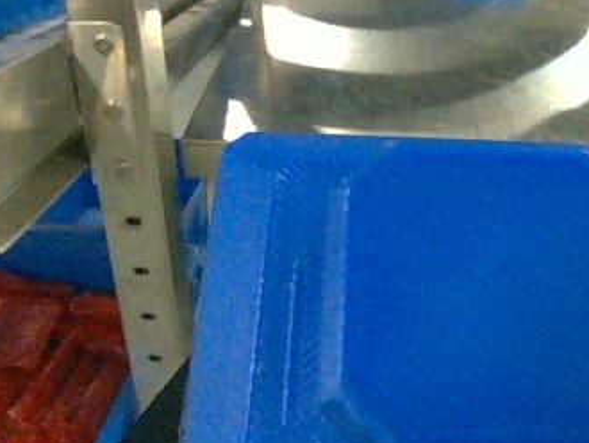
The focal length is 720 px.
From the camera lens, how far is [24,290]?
105.5 cm

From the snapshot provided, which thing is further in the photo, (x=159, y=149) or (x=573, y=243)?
(x=159, y=149)

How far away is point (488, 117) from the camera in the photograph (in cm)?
66.6

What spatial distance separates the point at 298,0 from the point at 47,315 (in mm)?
544

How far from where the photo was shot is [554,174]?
0.214 feet

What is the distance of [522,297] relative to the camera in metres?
0.062

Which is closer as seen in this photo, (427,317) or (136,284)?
(427,317)

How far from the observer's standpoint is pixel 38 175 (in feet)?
1.659

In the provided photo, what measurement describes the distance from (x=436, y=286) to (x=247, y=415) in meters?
0.019

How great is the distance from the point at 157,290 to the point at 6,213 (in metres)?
0.182

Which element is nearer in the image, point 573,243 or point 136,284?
point 573,243

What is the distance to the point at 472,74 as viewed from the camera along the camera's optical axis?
760 mm

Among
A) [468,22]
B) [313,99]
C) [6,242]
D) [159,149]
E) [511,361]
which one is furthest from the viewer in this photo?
[468,22]

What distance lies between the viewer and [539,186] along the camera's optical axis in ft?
0.213

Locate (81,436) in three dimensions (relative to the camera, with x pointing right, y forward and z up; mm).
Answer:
(-238, 849, -243)

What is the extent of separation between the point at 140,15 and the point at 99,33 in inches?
1.19

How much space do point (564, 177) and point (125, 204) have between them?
0.529 metres

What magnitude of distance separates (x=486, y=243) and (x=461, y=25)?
894 millimetres

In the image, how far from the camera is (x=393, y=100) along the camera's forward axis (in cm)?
70.1

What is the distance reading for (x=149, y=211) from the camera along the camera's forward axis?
57.6 centimetres

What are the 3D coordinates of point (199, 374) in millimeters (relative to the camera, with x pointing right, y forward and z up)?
(-8, 64, -13)

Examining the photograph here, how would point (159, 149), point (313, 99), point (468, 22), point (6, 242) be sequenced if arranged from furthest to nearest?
point (468, 22) > point (313, 99) > point (159, 149) > point (6, 242)

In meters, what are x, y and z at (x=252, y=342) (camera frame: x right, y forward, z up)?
(-0.003, 0.064, -0.010)
